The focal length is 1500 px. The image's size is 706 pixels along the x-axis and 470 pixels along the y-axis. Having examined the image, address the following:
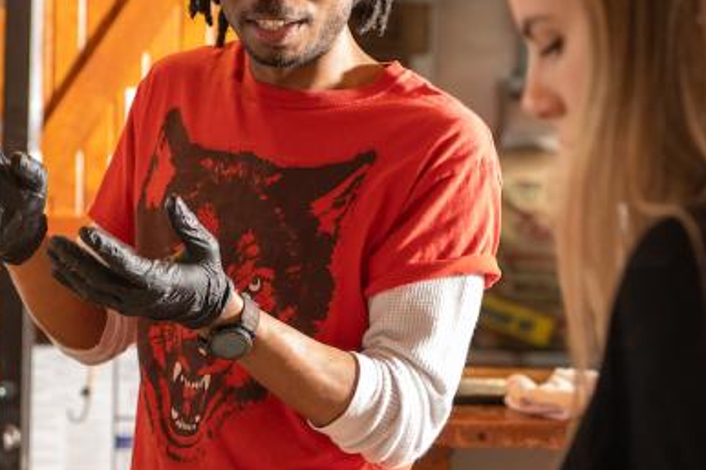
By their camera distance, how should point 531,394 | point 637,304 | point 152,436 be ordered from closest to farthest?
1. point 637,304
2. point 152,436
3. point 531,394

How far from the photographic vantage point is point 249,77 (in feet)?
6.32

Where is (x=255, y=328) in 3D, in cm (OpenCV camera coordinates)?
(-11, 10, 163)

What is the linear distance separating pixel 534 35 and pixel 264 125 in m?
0.81

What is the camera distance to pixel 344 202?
5.90 ft

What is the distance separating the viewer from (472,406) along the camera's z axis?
354 centimetres

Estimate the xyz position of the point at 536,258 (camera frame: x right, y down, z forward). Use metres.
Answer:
(0.58, 0.08, 4.76)

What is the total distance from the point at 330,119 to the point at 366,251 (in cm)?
17

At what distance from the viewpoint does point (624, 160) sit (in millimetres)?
991

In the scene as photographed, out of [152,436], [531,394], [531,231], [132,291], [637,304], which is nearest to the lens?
[637,304]

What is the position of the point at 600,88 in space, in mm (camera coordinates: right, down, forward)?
(166, -98, 1008)

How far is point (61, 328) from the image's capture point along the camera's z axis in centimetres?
194

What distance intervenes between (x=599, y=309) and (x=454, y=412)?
2.33 meters

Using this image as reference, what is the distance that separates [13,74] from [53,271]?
1.82 meters

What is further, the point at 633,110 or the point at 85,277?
the point at 85,277

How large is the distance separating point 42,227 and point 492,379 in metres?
2.18

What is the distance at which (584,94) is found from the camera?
104 centimetres

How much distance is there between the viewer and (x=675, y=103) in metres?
0.98

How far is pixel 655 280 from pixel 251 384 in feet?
3.01

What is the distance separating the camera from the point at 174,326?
1853 mm

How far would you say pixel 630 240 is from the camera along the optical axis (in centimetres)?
102

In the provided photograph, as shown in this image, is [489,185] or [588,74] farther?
[489,185]

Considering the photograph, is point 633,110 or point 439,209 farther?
point 439,209
